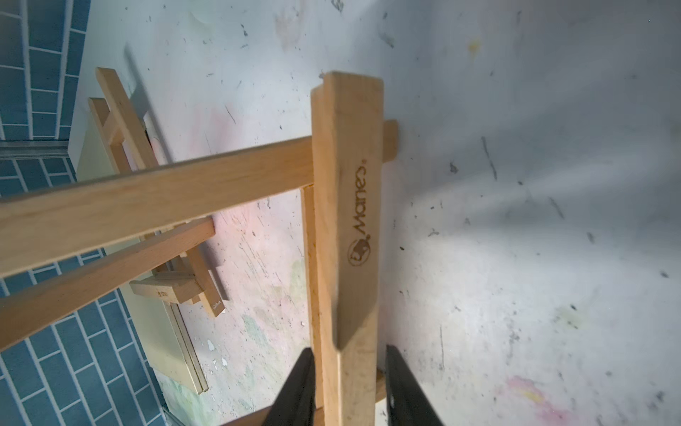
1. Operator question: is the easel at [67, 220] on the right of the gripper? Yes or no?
No.
